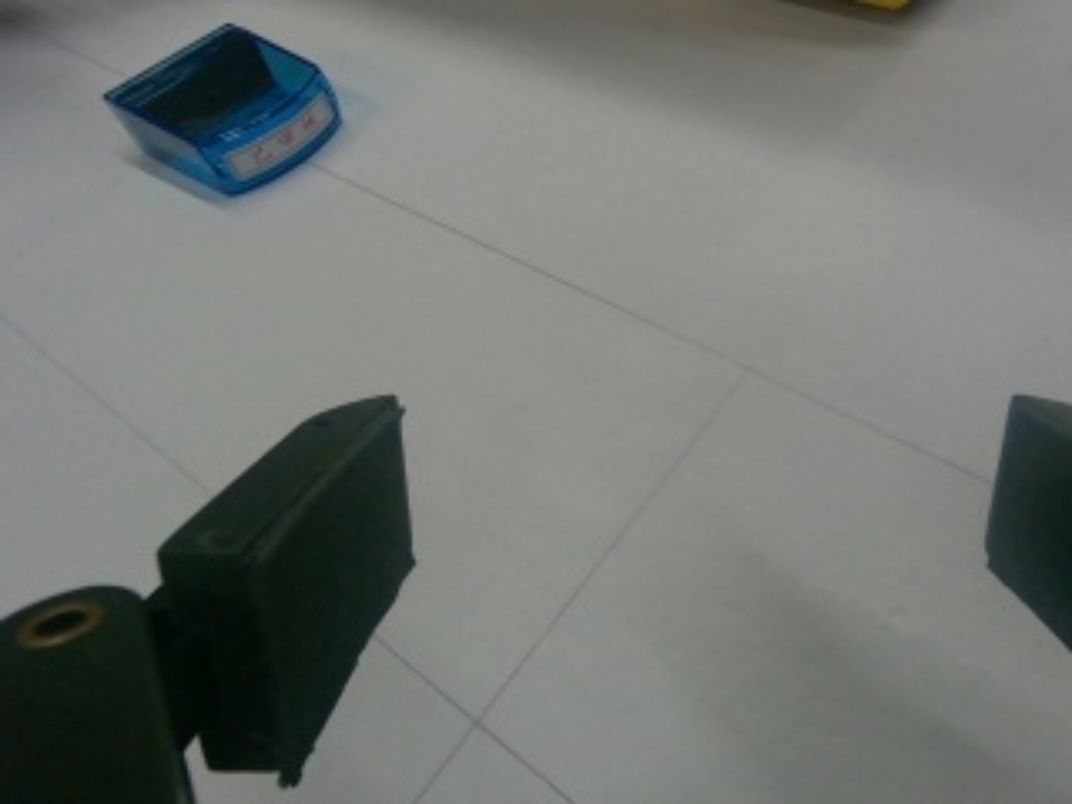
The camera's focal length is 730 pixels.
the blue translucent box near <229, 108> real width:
6.0 cm
